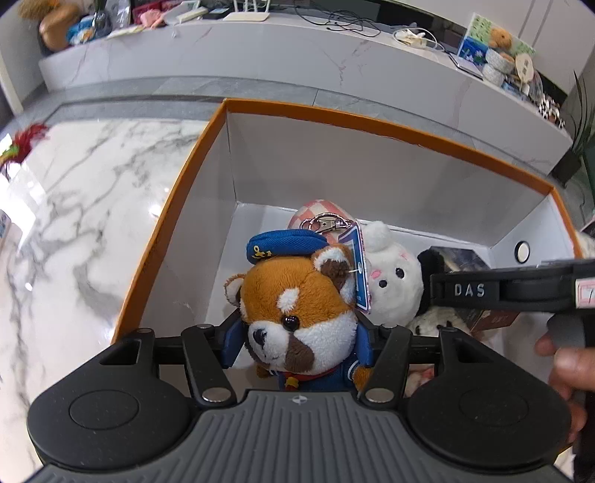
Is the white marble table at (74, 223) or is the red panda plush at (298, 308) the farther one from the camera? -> the white marble table
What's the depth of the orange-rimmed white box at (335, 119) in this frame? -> 17.1 centimeters
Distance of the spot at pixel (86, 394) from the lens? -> 4.8 centimeters
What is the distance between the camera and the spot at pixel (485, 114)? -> 100.2 centimeters
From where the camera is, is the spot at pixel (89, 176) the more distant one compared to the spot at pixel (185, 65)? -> no
